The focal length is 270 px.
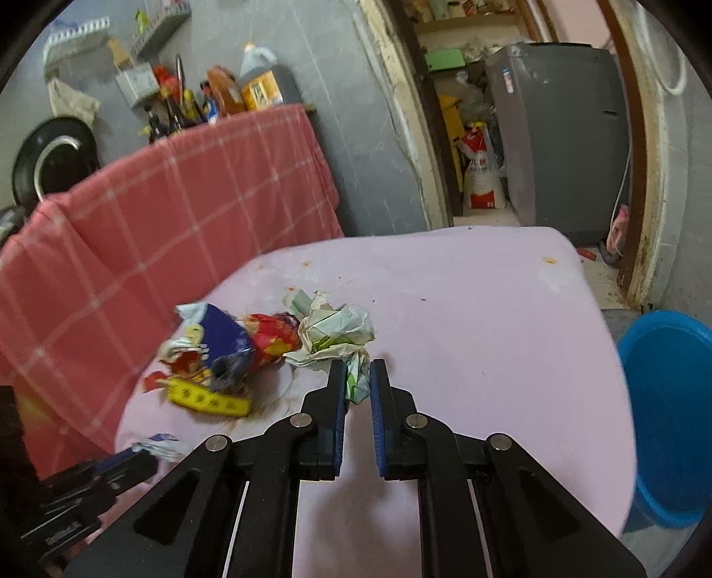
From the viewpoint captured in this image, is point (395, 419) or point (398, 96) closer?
point (395, 419)

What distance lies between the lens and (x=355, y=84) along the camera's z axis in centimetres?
51.6

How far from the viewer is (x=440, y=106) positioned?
1.141 meters

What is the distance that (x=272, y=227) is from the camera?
0.490 metres

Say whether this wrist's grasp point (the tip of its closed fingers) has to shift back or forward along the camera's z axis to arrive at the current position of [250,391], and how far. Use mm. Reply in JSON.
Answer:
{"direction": "forward", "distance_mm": 50}

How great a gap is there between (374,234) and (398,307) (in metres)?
0.597

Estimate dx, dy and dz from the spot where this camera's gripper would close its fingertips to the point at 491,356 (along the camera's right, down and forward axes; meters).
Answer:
(0.081, -0.001, 0.015)

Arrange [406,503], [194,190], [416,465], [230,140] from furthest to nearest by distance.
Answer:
[230,140] > [194,190] > [406,503] > [416,465]

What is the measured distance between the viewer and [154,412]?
0.189 metres

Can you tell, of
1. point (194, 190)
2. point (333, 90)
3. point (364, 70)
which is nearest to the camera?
point (194, 190)

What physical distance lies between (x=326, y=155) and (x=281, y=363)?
2.095 ft

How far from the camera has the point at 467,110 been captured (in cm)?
117.8

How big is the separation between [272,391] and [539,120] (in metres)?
1.073

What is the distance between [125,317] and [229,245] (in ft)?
0.683

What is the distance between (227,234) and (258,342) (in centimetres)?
28.5

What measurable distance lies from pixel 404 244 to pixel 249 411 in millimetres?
231

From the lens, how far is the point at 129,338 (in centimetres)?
25.4

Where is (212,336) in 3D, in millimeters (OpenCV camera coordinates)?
(-102, 28, 178)

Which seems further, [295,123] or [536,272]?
[295,123]

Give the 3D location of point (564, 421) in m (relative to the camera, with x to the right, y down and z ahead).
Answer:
(0.106, 0.063, 0.096)

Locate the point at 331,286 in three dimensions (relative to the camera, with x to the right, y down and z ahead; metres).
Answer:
(-0.023, -0.011, 0.281)

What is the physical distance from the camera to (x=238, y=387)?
0.532ft

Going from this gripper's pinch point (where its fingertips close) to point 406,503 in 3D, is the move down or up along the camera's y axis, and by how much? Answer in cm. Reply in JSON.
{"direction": "down", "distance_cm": 5.8}

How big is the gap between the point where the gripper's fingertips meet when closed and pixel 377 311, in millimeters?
96

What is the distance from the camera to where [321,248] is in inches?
14.04

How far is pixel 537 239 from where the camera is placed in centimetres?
22.3
